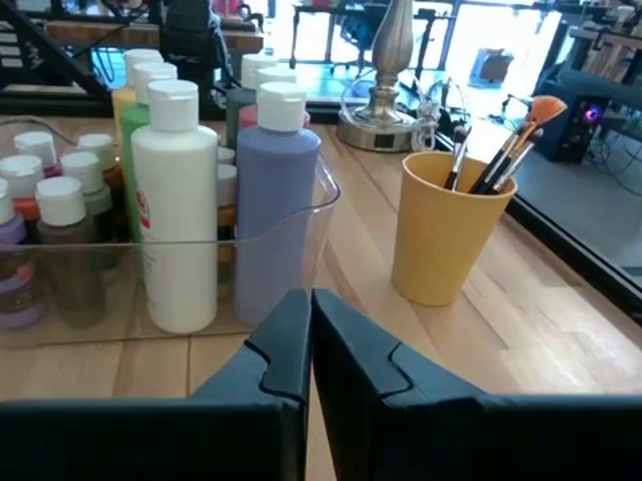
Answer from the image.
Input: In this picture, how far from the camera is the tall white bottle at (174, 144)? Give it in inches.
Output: 9.0
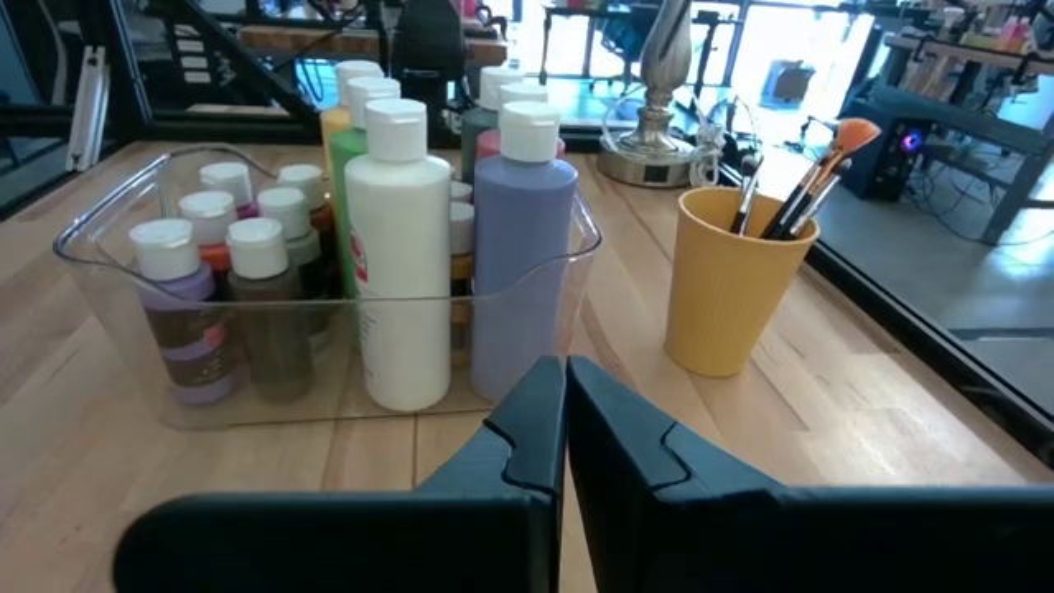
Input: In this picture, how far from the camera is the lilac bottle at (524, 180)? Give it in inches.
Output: 9.5
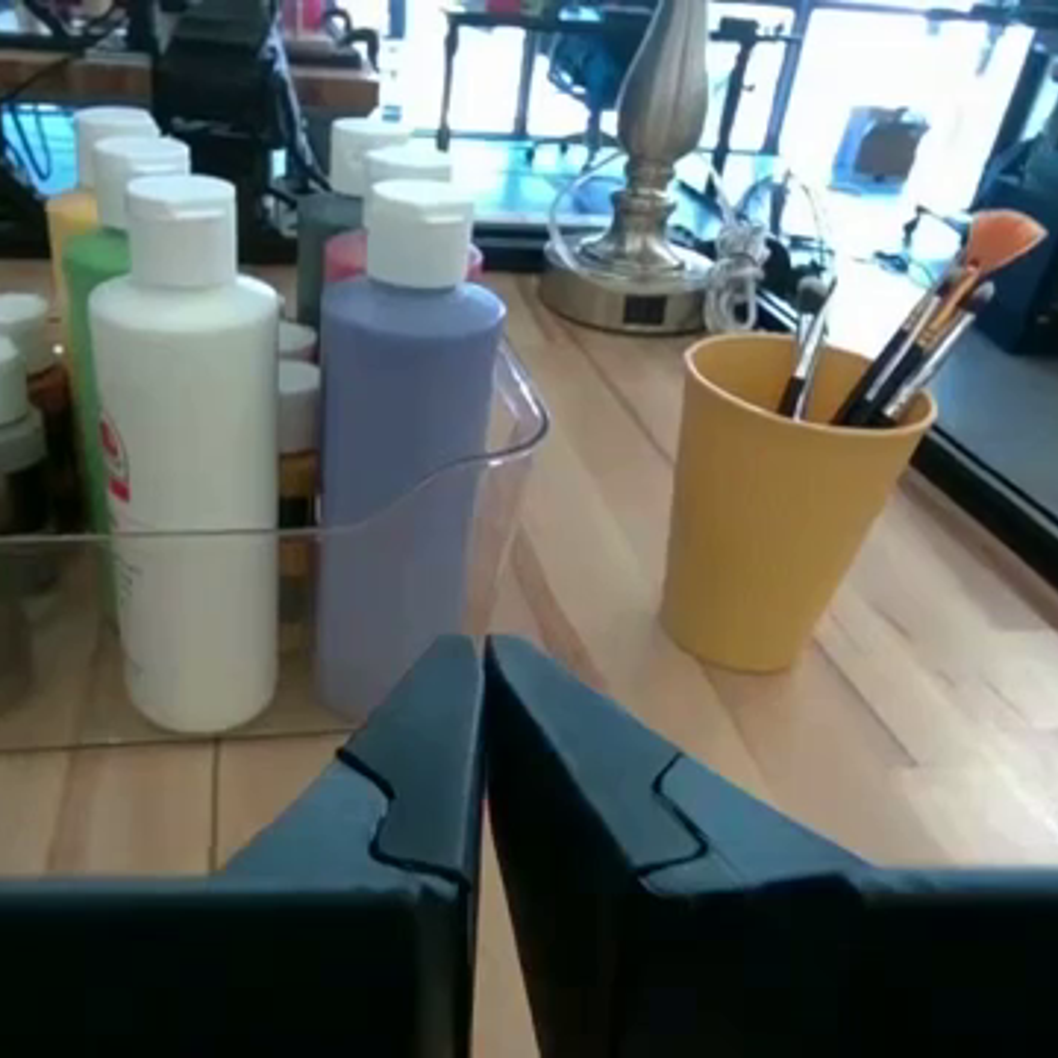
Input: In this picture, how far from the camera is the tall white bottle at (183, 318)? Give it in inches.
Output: 9.0
